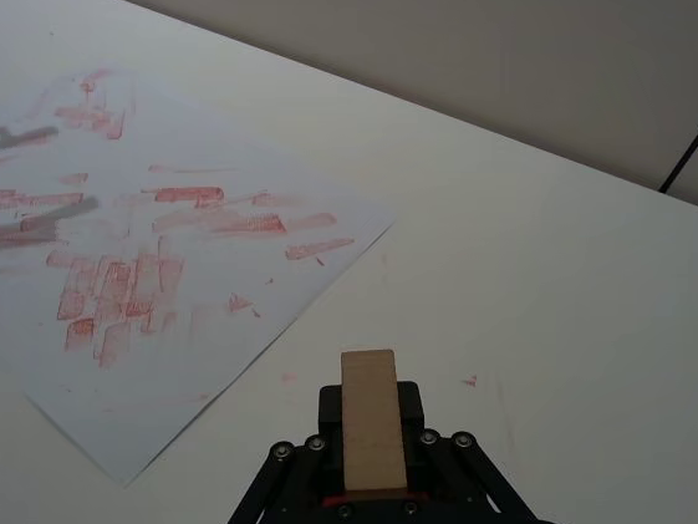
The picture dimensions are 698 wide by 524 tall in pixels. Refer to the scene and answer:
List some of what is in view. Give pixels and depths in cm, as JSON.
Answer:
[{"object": "stamp", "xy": [370, 420], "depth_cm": 14.2}]

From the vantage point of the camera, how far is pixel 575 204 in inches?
13.34

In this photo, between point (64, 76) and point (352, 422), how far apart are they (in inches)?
15.60

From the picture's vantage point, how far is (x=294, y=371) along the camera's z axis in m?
0.235

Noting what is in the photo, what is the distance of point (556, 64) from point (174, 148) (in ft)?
0.941

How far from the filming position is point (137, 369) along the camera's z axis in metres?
0.230

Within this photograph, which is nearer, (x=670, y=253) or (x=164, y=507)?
(x=164, y=507)

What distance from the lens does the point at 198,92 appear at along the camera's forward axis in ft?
1.304

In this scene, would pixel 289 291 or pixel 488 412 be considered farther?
pixel 289 291

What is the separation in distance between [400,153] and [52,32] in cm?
33.9

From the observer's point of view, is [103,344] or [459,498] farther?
[103,344]

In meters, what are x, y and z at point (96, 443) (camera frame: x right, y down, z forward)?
(-0.107, 0.077, 0.206)

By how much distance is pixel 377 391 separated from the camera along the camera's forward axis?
14.8 centimetres

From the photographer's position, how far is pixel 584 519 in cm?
19.7

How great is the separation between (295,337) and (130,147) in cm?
19.6

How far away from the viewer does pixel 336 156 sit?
1.162 feet

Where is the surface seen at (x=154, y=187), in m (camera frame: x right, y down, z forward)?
(-0.125, -0.048, 0.317)

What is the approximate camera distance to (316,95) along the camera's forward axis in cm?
41.0
